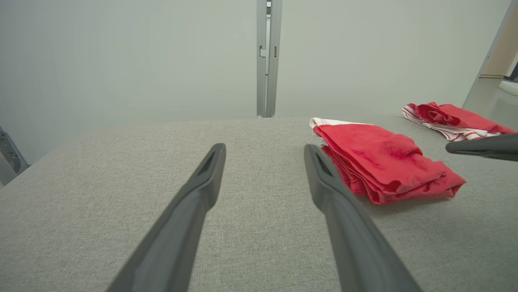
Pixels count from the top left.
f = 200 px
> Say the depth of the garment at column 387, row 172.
0.23 m from the camera.
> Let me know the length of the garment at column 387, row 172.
It measures roughly 0.19 m.
